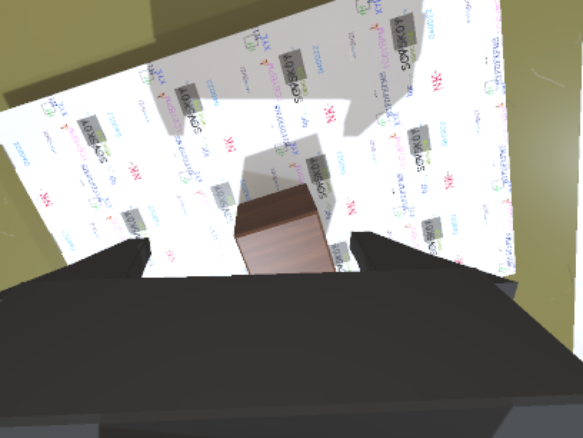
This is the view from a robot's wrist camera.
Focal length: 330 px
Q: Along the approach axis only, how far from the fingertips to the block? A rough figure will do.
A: 1 cm
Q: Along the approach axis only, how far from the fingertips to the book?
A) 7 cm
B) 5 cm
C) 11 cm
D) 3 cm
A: B
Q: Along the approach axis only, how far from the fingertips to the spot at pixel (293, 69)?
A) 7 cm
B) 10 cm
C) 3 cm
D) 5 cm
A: D
